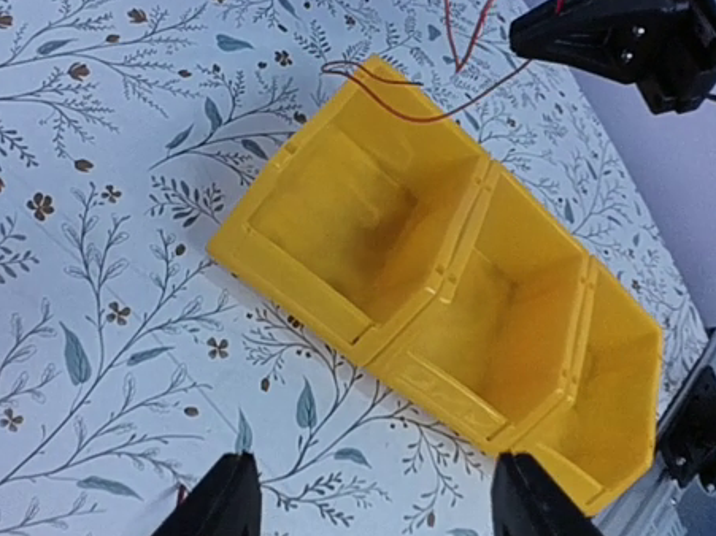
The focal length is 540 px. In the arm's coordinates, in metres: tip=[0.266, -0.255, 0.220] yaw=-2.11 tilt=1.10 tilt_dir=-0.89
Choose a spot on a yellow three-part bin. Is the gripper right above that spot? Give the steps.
Yellow three-part bin: pixel (302, 290)
Where the gripper would land: (149, 476)
Error right in the picture ≈ 0.067 m
Error up in the picture ≈ 0.114 m
Picture right, in the arm's axes = (cos(yaw), sin(yaw)) = (cos(-2.11), sin(-2.11)) = (-0.513, -0.858)
Picture up, in the arm's axes = (-sin(yaw), cos(yaw)) = (0.858, -0.513)
Move = error right × picture right + error up × picture up = 0.067 × (-0.513, -0.858) + 0.114 × (0.858, -0.513) = (0.063, -0.116) m
Goal = tip + move = (0.266, -0.255) + (0.063, -0.116) = (0.329, -0.371) m
Distance to move = √(0.063² + (-0.116)²) = 0.132 m
Lined up (within 0.02 m)? 0.132 ≥ 0.02, so no
